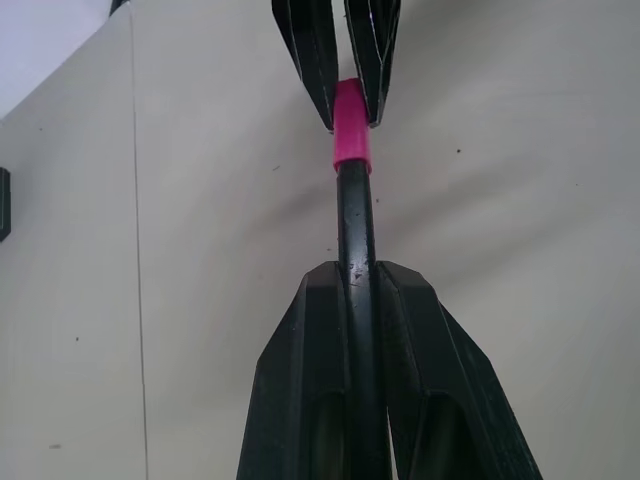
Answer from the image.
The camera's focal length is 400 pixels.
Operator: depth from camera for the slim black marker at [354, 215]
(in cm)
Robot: 10.1 cm
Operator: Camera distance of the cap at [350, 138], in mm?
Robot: 113 mm
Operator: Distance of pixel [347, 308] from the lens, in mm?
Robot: 87 mm
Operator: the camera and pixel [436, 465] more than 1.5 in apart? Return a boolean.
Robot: True
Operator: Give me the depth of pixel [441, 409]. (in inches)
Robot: 2.3 in
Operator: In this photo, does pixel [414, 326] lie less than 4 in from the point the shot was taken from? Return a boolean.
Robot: True
